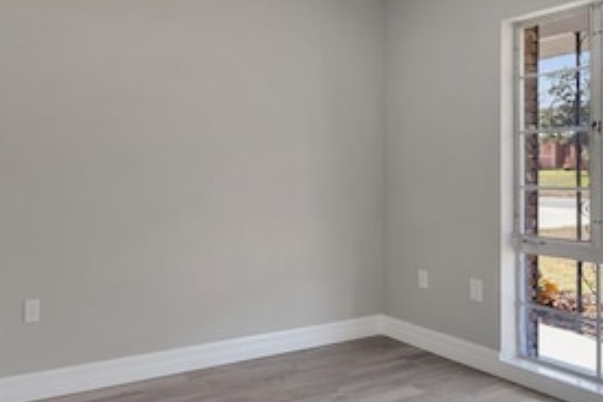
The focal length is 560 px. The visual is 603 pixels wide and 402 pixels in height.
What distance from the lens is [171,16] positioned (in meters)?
3.37

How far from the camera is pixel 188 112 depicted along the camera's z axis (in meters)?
3.49

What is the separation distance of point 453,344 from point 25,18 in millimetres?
3379

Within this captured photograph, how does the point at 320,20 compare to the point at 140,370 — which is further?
the point at 320,20

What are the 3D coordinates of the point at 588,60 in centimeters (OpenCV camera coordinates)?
(162, -83, 332)

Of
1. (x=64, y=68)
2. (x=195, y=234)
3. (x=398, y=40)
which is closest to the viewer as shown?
(x=64, y=68)

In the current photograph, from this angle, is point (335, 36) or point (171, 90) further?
point (335, 36)

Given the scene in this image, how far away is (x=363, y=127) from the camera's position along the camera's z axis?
434 cm

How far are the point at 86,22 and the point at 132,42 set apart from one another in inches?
11.4

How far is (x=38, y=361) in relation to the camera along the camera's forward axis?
3.03 meters

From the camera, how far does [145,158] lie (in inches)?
131

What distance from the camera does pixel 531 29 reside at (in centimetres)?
361

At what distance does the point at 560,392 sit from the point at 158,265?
2417mm

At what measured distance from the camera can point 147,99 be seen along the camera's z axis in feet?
10.9

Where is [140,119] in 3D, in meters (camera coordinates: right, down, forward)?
(-1.00, -0.51, 3.29)

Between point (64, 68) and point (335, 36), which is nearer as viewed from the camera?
point (64, 68)

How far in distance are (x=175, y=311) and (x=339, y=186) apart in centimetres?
153

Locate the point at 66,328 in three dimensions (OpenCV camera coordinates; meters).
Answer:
(-1.35, 0.72, 3.11)

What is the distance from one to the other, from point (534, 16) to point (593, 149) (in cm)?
88

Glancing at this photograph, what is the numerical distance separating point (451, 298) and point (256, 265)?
1.35 meters

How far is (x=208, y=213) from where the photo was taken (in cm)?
362

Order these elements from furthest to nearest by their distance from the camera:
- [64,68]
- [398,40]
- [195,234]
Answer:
1. [398,40]
2. [195,234]
3. [64,68]

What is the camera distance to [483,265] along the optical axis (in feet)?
12.4
